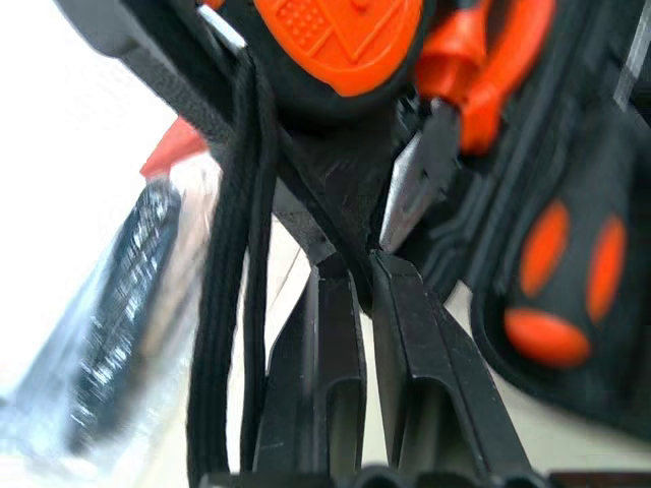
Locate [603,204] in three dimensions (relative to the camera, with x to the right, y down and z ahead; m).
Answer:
(0.082, -0.012, 0.118)

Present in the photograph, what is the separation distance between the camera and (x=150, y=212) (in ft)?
1.076

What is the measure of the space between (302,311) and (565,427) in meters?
0.085

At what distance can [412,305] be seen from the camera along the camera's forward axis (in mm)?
71

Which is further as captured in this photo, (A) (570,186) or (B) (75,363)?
(B) (75,363)

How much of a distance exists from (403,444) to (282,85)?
65mm

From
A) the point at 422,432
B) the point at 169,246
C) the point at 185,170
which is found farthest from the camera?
the point at 185,170

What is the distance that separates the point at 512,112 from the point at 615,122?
0.113ft

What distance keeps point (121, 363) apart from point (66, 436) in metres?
0.051

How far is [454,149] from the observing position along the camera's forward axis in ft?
0.487

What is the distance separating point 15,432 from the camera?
27.0cm

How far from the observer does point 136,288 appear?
0.292m

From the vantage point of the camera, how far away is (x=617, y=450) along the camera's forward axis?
9.8 cm

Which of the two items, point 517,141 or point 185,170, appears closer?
point 517,141

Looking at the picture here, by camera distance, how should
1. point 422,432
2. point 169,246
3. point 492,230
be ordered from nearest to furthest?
1. point 422,432
2. point 492,230
3. point 169,246

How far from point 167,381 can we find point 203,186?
172 millimetres

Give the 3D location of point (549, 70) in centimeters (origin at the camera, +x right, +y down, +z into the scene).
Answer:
(8.8, -6.8, 15.6)

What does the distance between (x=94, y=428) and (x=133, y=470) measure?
5.2 cm

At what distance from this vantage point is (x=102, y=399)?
25.0 centimetres

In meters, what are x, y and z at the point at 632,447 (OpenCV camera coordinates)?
(0.074, 0.050, 0.097)

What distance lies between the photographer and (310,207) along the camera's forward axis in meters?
0.080

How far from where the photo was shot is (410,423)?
6.3 cm

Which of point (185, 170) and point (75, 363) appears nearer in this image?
point (75, 363)
